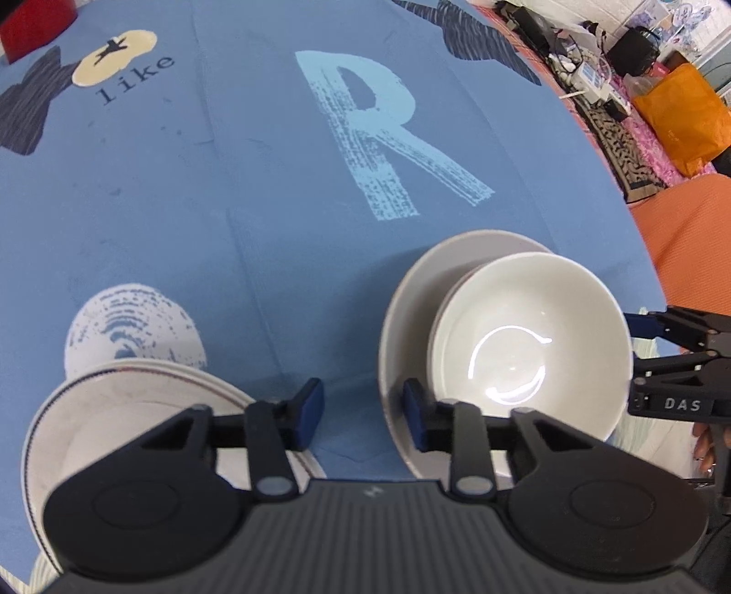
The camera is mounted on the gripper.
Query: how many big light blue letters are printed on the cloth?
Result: just one
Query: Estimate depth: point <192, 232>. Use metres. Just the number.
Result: 0.189
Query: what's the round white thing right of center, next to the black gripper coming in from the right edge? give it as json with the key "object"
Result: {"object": "bowl"}
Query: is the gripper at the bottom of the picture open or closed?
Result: it's open
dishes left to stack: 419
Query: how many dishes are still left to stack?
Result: 419 dishes
